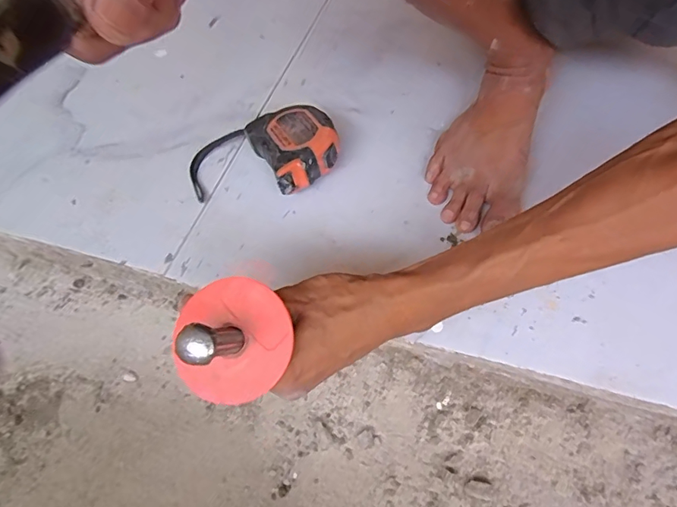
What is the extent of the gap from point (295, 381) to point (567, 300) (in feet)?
0.823

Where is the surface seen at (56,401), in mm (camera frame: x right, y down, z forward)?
(-263, 139, 477)

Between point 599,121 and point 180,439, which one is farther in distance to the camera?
point 599,121

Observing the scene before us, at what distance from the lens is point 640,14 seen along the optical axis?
33.5 cm

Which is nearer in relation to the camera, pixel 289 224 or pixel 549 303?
pixel 549 303

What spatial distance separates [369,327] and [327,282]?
44 millimetres

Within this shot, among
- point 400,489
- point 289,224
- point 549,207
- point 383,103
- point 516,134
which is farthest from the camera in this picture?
point 383,103

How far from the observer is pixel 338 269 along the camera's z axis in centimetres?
46.1

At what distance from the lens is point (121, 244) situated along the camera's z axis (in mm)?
505

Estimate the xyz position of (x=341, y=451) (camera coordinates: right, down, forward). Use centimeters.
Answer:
(0.4, 17.3, 42.2)

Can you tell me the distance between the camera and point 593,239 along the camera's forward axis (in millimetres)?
276

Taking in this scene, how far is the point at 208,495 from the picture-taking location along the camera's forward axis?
420mm

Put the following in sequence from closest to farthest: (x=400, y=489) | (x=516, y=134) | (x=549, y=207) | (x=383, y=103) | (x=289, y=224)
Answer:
(x=549, y=207) → (x=400, y=489) → (x=516, y=134) → (x=289, y=224) → (x=383, y=103)

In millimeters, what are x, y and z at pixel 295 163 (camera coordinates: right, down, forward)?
(-41, -88, 466)

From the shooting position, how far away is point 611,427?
1.305 feet

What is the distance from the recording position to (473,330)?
40.0cm

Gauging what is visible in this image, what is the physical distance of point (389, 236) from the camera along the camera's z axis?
47.0 centimetres

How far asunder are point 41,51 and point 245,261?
0.320 meters

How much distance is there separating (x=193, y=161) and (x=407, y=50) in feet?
0.980

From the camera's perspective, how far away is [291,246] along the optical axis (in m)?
0.480

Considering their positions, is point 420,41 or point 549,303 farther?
point 420,41

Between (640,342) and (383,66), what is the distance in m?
0.424

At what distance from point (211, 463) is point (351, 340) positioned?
208 mm
